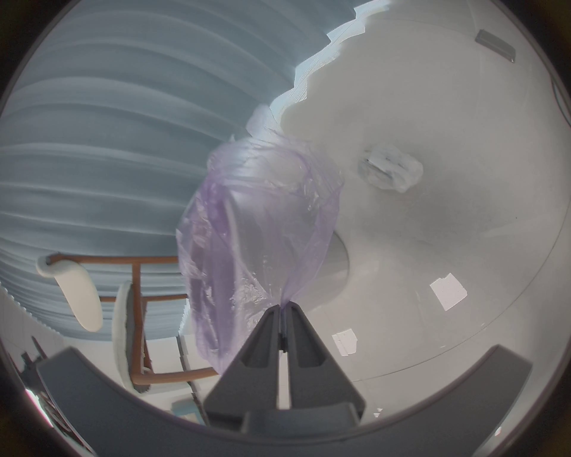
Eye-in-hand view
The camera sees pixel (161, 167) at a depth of 0.451 m.
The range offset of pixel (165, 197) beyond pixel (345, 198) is 0.253 m.
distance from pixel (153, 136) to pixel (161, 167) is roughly 0.115 m
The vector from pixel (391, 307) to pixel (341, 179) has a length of 0.251 m.
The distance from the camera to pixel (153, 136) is 0.373 m.
